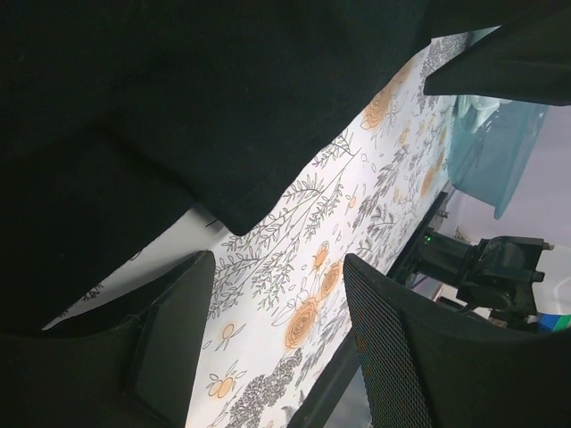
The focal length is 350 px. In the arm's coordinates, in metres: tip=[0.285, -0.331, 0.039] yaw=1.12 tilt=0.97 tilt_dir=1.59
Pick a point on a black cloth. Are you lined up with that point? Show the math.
Black cloth: at (145, 109)
Spot straight below the gripper: (231, 239)
Gap right in the image ≈ -0.047 m
Gap up in the image ≈ 0.069 m
Image right, in the arm's axes = (cos(yaw), sin(yaw)) = (cos(1.12), sin(1.12)) = (0.436, 0.900)
Image up, in the arm's axes = (-sin(yaw), cos(yaw)) = (-0.900, 0.436)
Move = gap right × image right + gap up × image up = -0.047 × (0.436, 0.900) + 0.069 × (-0.900, 0.436) = (-0.083, -0.012) m
Target = tip + move = (0.285, -0.331) + (-0.083, -0.012) = (0.202, -0.343) m
Length of the move = √((-0.083)² + (-0.012)²) = 0.084 m
Lined up (within 0.02 m)? 0.084 ≥ 0.02, so no
